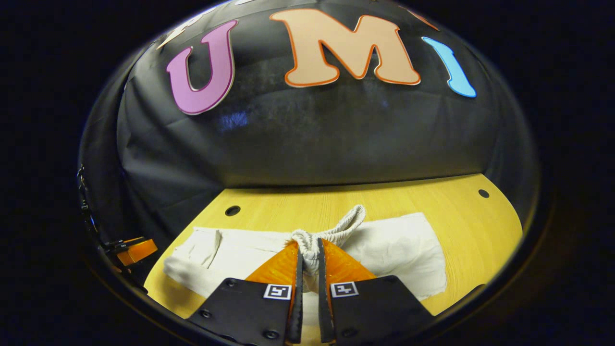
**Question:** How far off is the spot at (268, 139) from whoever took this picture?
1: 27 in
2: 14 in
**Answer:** 2

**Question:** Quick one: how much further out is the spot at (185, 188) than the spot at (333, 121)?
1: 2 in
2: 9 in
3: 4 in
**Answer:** 3

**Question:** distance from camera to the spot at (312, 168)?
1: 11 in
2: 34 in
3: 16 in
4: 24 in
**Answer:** 3

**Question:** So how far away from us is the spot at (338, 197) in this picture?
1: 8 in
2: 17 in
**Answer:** 2

